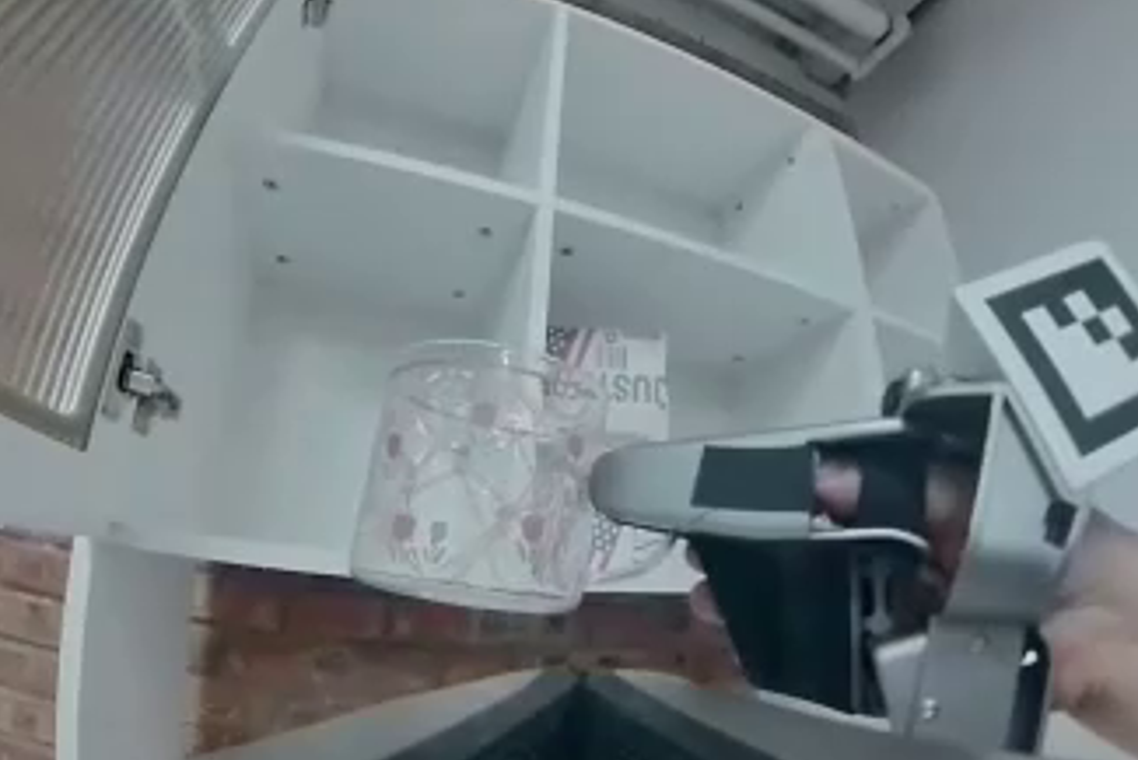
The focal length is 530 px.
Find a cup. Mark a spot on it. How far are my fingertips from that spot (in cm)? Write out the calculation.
Where the fingertips would meet: at (614, 652), depth ≈ 11.0 cm
Cup: at (481, 474), depth ≈ 16.8 cm
Forward = object depth - fingertip depth = 16.8 - 11.0 = 5.8 cm
Right of the fingertips ≈ -3.9 cm
Down from the fingertips ≈ -3.3 cm
Distance = sqrt(forward^2 + right^2 + down^2) = sqrt(5.8^2 + (-3.9)^2 + (-3.3)^2) = 7.7 cm
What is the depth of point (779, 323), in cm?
63.9
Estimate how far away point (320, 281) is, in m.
0.57
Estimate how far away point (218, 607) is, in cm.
51.6
